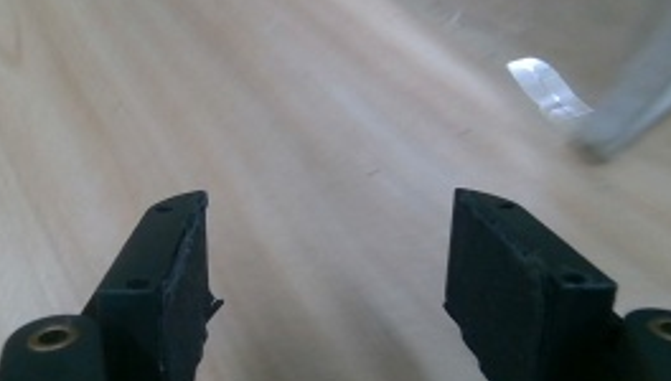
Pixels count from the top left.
How far apart are point column 69, row 201 and point column 547, row 110 in real space, point to point?
approximately 13.7cm

Do you think point column 535, row 245 or point column 158, row 194 is closer to the camera?
point column 535, row 245

Depth comparison between point column 199, row 143 and point column 578, row 275: which is farther?
point column 199, row 143

Camera-to-point column 69, row 201 range?
approximately 14.2cm

What depth would a depth sensor at the camera report for point column 194, row 166?
approximately 15.0cm

In this picture, how far from the camera is point column 547, row 110?
approximately 16.6cm

